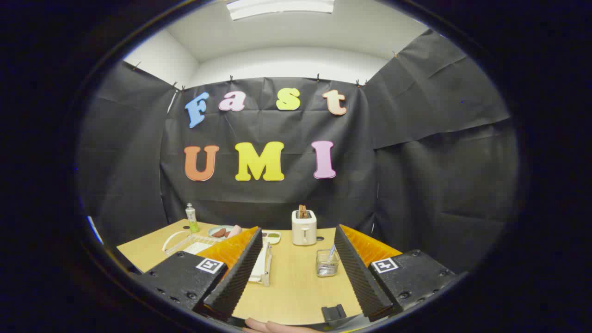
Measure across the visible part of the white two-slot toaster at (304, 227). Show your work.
Real size ~ 11.9 cm
Opposite edges: (291, 228), (316, 227)
Apparent size = sqrt((316 - 291)**2 + (228 - 227)**2) = 25 px
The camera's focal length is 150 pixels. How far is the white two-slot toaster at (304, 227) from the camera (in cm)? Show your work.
Distance from the camera = focal length * real size / apparent size = 150 * 11.9 / 25 = 71.4 cm
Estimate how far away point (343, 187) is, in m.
1.06
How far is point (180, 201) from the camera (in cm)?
87.5
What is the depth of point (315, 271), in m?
0.42
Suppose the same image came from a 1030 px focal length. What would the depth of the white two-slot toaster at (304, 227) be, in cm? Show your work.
Distance from the camera = focal length * real size / apparent size = 1030 * 11.9 / 25 = 490.3 cm
